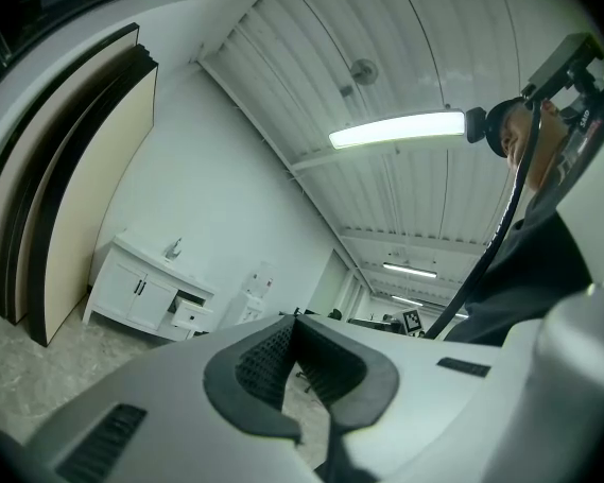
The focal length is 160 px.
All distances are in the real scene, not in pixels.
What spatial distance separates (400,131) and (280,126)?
1610mm

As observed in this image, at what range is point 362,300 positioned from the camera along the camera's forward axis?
4648 millimetres

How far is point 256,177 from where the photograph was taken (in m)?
2.150

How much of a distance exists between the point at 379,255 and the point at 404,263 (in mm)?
687

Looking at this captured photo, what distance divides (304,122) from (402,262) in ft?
12.669

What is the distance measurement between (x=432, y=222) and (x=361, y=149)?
1725 mm

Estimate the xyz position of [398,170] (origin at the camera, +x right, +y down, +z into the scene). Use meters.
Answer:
(1.238, -0.899, 1.794)

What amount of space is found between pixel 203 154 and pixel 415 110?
230.6 centimetres

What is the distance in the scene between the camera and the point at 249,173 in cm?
206.7

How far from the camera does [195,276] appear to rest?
5.550ft

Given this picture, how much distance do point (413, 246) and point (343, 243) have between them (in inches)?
64.85

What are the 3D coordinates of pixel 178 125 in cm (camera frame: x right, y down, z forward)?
(-135.7, -129.1, 127.0)

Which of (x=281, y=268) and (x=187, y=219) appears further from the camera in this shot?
(x=281, y=268)

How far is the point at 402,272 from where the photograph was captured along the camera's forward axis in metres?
4.042

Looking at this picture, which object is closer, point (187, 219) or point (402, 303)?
point (187, 219)

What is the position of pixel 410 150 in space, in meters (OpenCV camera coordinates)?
(1.083, -0.898, 1.309)

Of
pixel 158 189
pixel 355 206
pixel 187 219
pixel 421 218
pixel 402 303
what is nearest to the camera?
pixel 158 189

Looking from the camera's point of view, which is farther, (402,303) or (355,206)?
(402,303)

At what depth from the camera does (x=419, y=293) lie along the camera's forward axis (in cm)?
450.5

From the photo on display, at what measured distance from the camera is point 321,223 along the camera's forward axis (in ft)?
11.283

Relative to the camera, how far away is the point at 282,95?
4.983 feet

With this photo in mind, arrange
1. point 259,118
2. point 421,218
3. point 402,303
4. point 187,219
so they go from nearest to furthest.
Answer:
1. point 187,219
2. point 259,118
3. point 421,218
4. point 402,303

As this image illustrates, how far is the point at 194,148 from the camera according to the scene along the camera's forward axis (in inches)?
58.00
